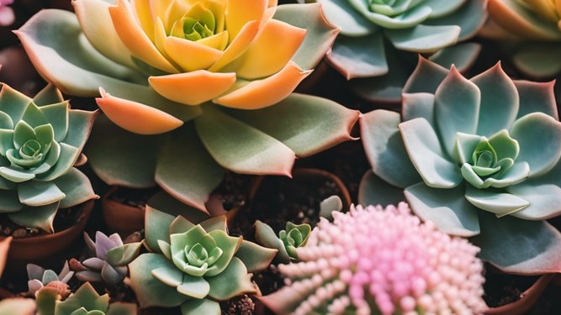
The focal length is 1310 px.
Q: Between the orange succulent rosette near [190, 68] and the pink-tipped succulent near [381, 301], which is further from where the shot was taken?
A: The orange succulent rosette.
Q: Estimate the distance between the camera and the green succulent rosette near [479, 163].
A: 0.572 m.
